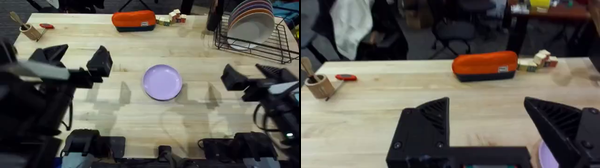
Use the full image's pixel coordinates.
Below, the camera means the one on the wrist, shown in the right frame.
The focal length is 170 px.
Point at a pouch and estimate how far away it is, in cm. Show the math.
Pixel: (485, 65)
Edge pixels: (451, 68), (517, 64)
Size in pixels = √((517 - 451)² + (68 - 64)²) = 66 px
Physical size ≈ 22.6 cm
Depth = focal length × physical size / size in pixels = 170 × 22.6 / 66 = 58.2 cm
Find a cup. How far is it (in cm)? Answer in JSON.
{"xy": [320, 86], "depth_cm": 49.2}
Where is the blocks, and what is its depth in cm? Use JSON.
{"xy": [539, 60], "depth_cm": 60.2}
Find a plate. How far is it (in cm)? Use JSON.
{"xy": [544, 156], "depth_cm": 38.4}
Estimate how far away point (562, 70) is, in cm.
61.2
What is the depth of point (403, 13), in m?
2.571
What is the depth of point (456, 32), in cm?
154.8
